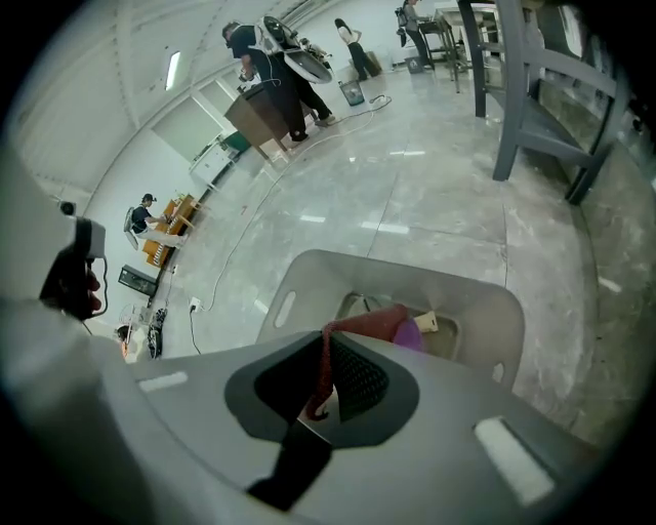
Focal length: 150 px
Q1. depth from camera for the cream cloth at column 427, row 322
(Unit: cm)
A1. 31.4 centimetres

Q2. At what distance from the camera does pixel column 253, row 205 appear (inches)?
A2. 45.5 inches

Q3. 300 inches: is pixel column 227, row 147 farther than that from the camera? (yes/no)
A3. no

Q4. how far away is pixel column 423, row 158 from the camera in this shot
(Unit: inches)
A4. 21.7 inches

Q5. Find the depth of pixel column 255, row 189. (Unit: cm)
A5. 133.3 centimetres

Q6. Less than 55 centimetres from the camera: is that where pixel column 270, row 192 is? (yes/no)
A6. no

